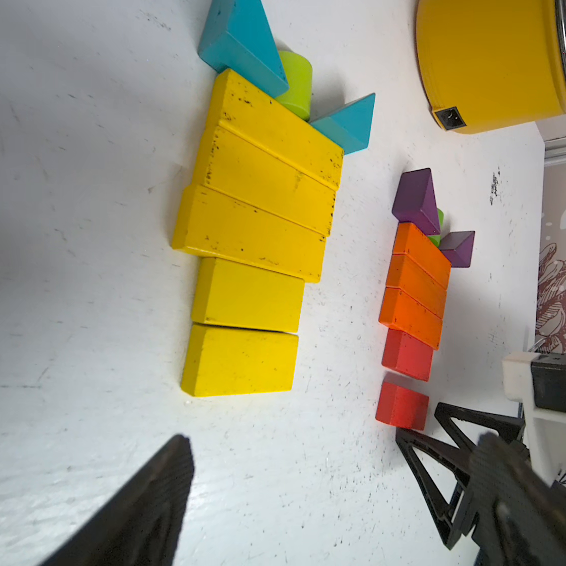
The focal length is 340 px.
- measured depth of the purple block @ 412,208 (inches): 11
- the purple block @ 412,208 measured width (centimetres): 4
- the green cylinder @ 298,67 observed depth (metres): 0.20
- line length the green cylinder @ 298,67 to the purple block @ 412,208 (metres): 0.14
